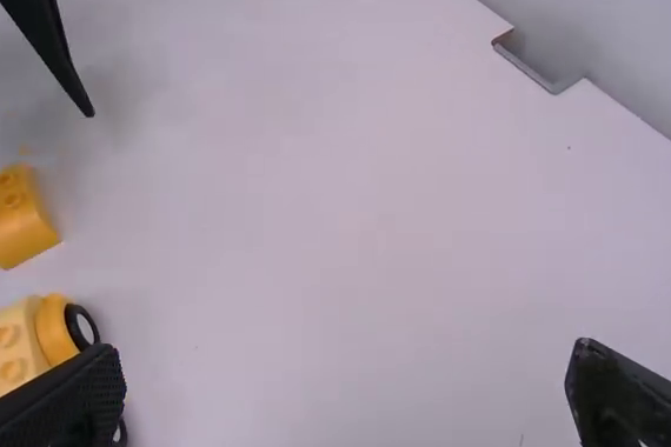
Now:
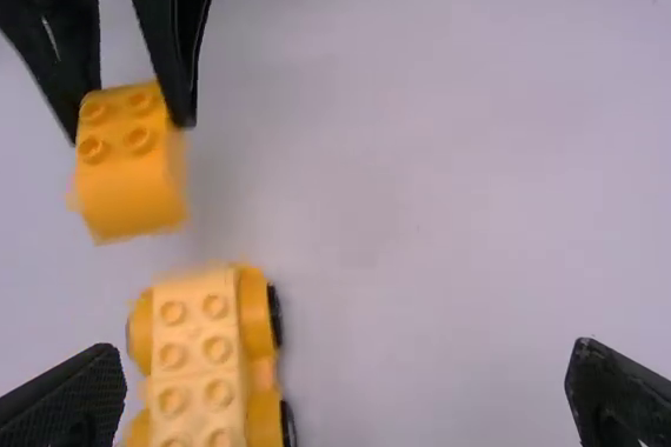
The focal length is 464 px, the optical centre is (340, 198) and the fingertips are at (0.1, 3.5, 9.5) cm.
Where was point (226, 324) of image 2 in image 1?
[20, 347]
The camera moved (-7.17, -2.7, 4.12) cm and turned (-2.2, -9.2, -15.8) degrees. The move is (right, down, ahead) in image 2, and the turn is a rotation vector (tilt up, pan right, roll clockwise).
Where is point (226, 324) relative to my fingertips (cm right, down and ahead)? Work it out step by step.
Same point in image 1: (20, 347)
Lens distortion: small
Without the rotation = (20, 347) rotated by (2.2, 9.2, 15.8) degrees = (99, 241)
Disparity in x = 99 − 226 = -127 px
Pixels from centre = 99 − 340 = -241 px
Depth = (focal length × move right − pixels from centre × move ahead) ÷ disparity = (464 × (-7.17) − (-241) × 4.12) ÷ (-127) = (-3326.88 − (-992.92)) ÷ (-127) = -2333.96 ÷ (-127) = 18.4 cm
Right of the camera = (x − centre x) × depth ÷ focal length = (226 − 340) × 18.4 ÷ 464 = -4.5 cm
Down from the camera = (y − centre y) × depth ÷ focal length = (324 − 198) × 18.4 ÷ 464 = 5.0 cm
From the fingertips = (right, down, depth) − fingertips = (-4.5, 5.0, 18.4) − (0.1, 3.5, 9.5) = (-4.6, 1.5, 8.9) cm
Would the fingertips close on that exact spot? no
